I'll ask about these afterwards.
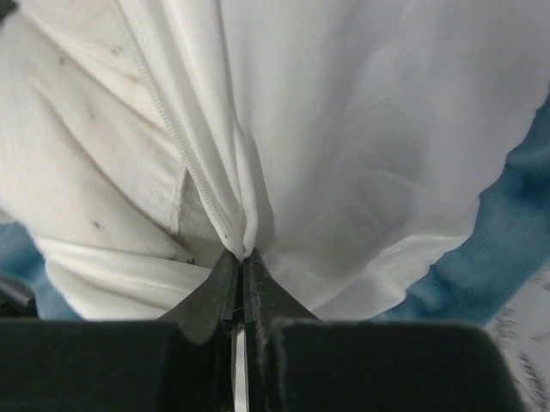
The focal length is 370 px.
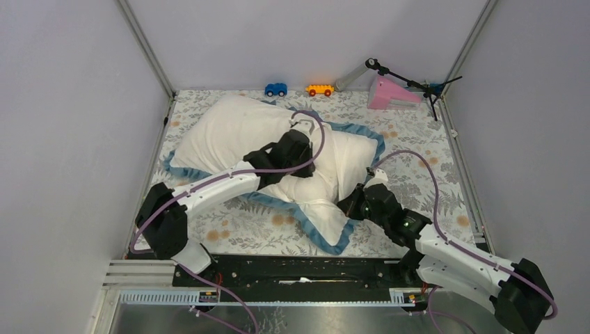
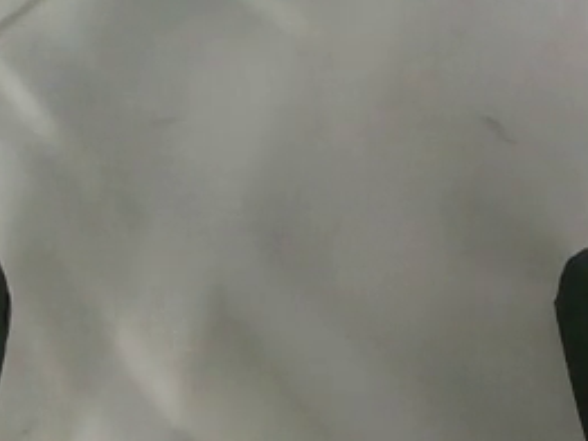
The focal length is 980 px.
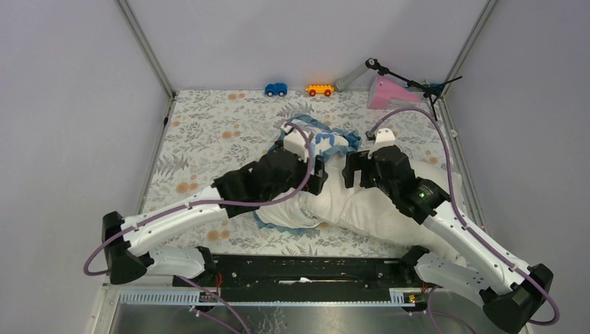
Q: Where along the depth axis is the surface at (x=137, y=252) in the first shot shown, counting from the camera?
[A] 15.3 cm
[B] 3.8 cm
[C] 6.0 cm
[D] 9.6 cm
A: A
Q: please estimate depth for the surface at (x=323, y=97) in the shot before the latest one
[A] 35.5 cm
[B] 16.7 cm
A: B
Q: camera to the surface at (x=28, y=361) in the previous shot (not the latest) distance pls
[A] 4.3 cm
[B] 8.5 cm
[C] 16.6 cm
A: C
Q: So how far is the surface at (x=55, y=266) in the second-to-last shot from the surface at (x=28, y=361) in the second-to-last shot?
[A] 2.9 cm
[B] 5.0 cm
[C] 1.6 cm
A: C
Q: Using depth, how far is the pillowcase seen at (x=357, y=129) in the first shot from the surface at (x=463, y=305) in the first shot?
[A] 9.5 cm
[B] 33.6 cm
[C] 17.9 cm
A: A
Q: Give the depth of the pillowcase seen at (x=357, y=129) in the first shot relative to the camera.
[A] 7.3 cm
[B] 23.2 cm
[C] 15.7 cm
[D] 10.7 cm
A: C
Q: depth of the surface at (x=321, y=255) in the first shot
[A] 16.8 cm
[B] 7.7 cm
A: A
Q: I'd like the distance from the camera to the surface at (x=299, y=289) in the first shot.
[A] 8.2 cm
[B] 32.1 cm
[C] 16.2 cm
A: C
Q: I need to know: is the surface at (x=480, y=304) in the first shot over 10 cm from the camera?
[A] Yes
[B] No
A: A
